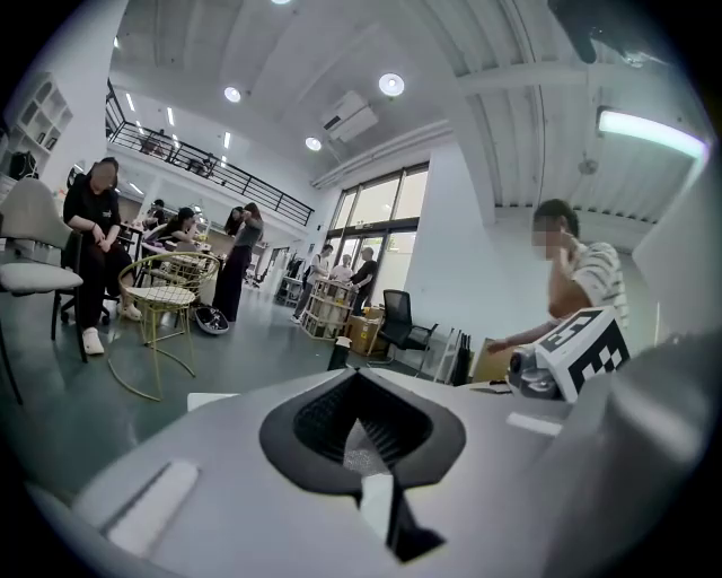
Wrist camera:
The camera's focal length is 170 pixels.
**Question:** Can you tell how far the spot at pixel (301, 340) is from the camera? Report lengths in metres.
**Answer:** 2.15

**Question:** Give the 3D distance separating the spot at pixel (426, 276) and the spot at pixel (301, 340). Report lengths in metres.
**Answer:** 2.13

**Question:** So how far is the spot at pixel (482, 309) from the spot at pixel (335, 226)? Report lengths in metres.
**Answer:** 4.77

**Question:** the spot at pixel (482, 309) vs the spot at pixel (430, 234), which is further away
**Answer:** spot at pixel (430, 234)

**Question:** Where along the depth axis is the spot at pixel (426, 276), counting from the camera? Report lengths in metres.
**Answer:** 2.64

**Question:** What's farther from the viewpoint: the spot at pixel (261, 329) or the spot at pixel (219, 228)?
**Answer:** spot at pixel (219, 228)

